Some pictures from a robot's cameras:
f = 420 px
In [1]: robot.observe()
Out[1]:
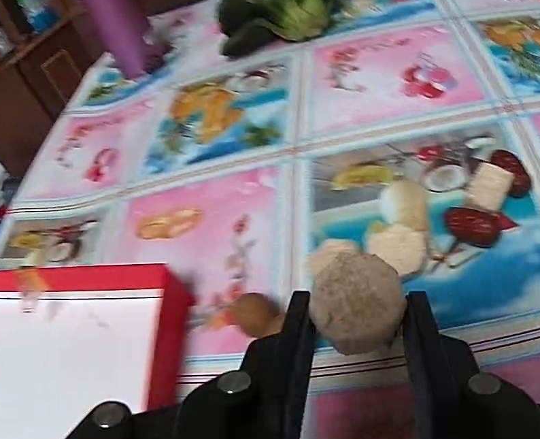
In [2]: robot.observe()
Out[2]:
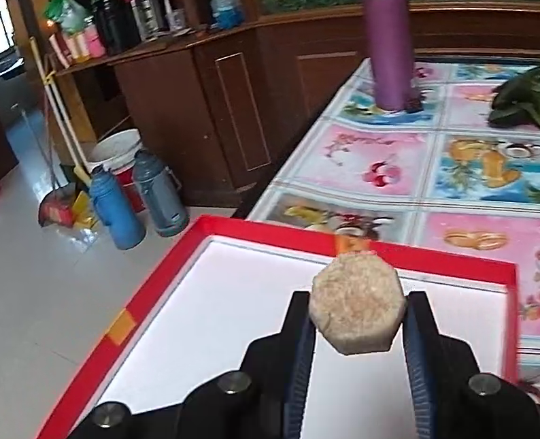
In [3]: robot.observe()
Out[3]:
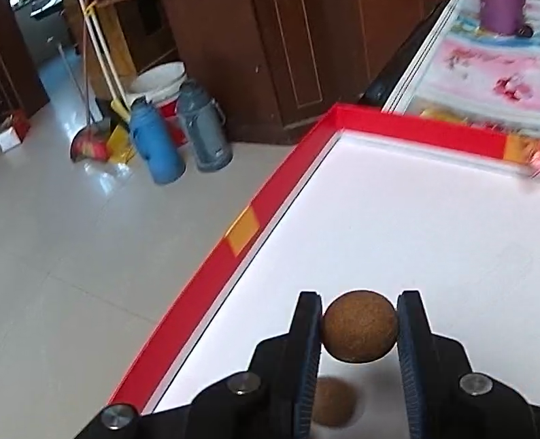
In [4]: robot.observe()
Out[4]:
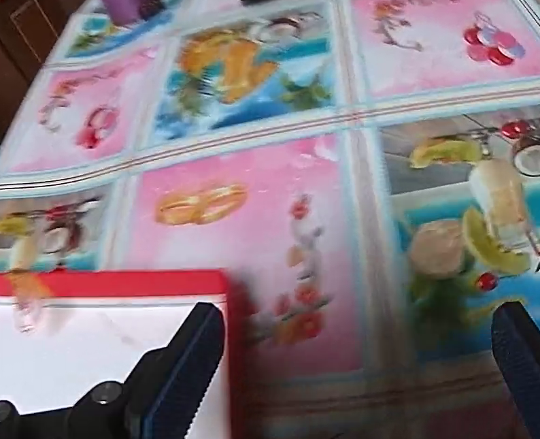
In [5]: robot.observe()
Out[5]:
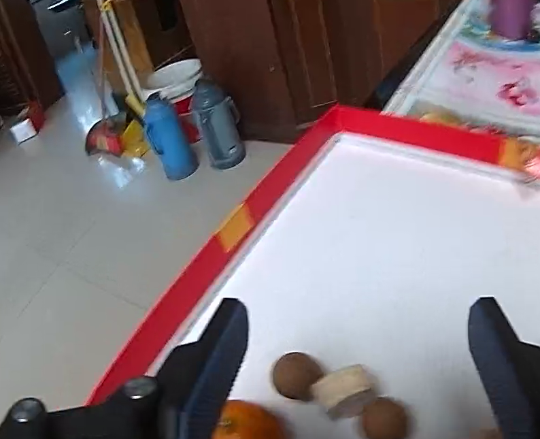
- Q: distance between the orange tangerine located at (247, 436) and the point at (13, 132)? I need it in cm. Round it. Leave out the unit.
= 326
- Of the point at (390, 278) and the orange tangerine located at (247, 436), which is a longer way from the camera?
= point at (390, 278)
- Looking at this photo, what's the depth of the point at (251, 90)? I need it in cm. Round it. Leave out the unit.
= 160
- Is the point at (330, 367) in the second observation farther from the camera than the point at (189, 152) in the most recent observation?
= No
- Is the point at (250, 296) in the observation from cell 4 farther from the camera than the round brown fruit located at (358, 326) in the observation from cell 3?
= Yes
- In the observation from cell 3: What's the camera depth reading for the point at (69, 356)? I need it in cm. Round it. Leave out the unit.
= 119
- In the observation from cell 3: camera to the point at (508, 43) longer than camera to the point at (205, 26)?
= No
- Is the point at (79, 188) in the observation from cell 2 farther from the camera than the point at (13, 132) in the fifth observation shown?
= No
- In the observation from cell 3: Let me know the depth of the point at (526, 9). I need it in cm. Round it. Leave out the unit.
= 47
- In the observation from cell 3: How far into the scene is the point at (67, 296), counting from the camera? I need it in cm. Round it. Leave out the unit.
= 139
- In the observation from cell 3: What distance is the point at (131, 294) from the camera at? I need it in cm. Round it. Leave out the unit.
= 132
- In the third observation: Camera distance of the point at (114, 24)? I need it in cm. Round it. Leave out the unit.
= 172
